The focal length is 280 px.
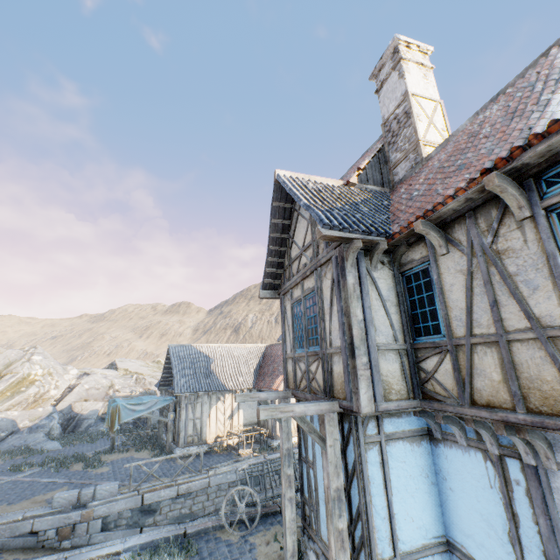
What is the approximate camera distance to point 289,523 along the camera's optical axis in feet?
21.9

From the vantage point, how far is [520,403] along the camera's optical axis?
11.1 feet

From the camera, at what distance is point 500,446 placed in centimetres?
417

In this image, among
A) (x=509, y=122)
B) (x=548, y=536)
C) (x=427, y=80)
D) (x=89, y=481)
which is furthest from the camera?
(x=89, y=481)

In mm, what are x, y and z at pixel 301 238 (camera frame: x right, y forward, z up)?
(582, 7598, 1128)

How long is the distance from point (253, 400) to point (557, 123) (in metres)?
7.31

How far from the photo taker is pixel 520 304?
3.45 metres

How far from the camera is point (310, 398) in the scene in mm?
6379

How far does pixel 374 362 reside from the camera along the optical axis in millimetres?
4809

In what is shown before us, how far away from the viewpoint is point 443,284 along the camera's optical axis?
4562 millimetres

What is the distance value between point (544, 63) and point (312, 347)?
22.4 feet

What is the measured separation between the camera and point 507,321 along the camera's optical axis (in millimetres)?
3615

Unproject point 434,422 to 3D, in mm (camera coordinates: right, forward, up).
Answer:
(2829, 5129, -2605)

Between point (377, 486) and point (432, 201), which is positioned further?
point (377, 486)

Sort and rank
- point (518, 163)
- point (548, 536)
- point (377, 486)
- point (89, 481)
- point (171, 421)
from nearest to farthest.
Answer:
point (518, 163)
point (548, 536)
point (377, 486)
point (89, 481)
point (171, 421)

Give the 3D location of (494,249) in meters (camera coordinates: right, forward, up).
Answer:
(2.92, 3.81, 0.41)

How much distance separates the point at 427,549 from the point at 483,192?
5.84 metres

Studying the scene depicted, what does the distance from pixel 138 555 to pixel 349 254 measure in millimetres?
9653

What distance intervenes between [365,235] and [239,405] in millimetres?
16887

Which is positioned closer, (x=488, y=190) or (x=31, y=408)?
(x=488, y=190)

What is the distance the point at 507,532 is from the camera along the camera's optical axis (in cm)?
403

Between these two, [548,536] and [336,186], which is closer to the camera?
[548,536]

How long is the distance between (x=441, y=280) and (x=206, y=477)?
13.5 metres
